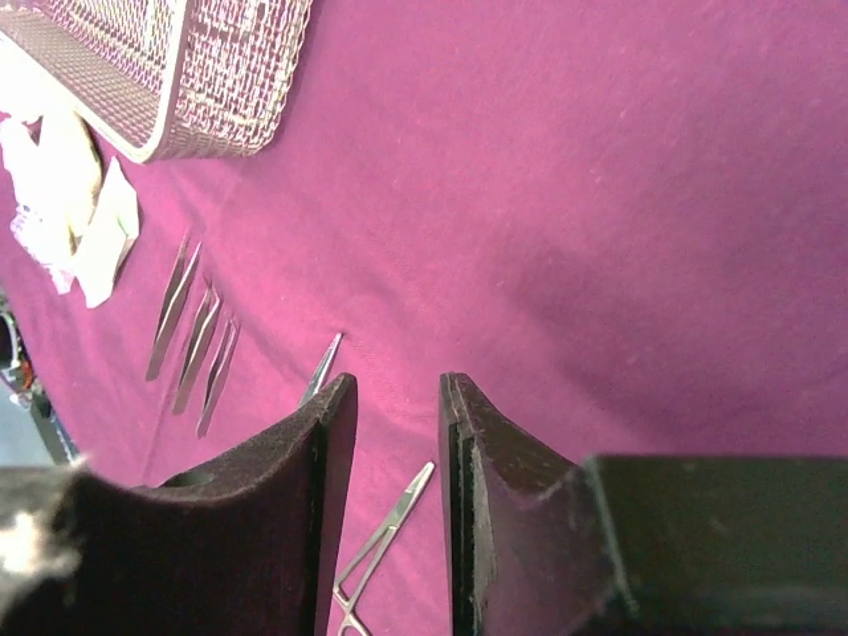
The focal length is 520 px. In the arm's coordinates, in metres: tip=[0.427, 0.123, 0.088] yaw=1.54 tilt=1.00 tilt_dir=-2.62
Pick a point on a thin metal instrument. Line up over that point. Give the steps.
Thin metal instrument: pixel (219, 370)
Where the gripper would land: (512, 355)
Error right in the picture ≈ -0.206 m
Error up in the picture ≈ -0.028 m
Picture right, in the arm's axes = (cos(yaw), sin(yaw)) = (cos(1.54), sin(1.54)) = (0.031, 1.000)
Picture up, in the arm's axes = (-sin(yaw), cos(yaw)) = (-1.000, 0.031)
Move = error right · picture right + error up · picture up = -0.206 · (0.031, 1.000) + (-0.028) · (-1.000, 0.031) = (0.022, -0.207) m
New position = tip + move = (0.427, 0.123) + (0.022, -0.207) = (0.449, -0.084) m
Length of the move = √(0.022² + (-0.207)²) = 0.208 m
Lined up already (within 0.02 m)? 0.208 ≥ 0.02, so no
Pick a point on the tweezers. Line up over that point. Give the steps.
Tweezers: pixel (183, 274)
Where the gripper would land: (512, 355)
Error right in the picture ≈ -0.249 m
Error up in the picture ≈ 0.031 m
Picture right, in the arm's axes = (cos(yaw), sin(yaw)) = (cos(1.54), sin(1.54)) = (0.031, 1.000)
Picture up, in the arm's axes = (-sin(yaw), cos(yaw)) = (-1.000, 0.031)
Move = error right · picture right + error up · picture up = -0.249 · (0.031, 1.000) + 0.031 · (-1.000, 0.031) = (-0.039, -0.248) m
New position = tip + move = (0.427, 0.123) + (-0.039, -0.248) = (0.388, -0.125) m
Length of the move = √((-0.039)² + (-0.248)²) = 0.251 m
Lined up already (within 0.02 m)? 0.251 ≥ 0.02, so no
